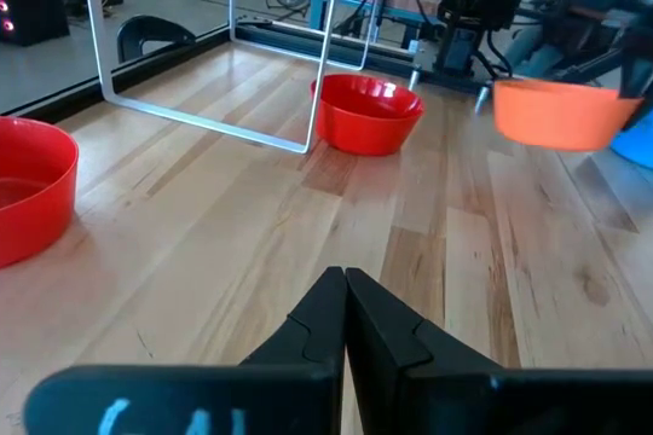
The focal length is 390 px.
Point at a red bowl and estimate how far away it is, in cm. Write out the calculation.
Location: (354, 116)
Endpoints: (319, 107), (414, 126)
Span in pixels = sqrt((414 - 319)**2 + (126 - 107)**2) = 97 px
Real span ~ 9.1 cm
Distance = focal length * real span / span in pixels = 390 * 9.1 / 97 = 36.6 cm
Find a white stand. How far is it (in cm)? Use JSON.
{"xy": [105, 52], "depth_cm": 37.5}
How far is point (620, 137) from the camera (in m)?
0.47
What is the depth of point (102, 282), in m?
0.22
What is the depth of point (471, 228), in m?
0.31
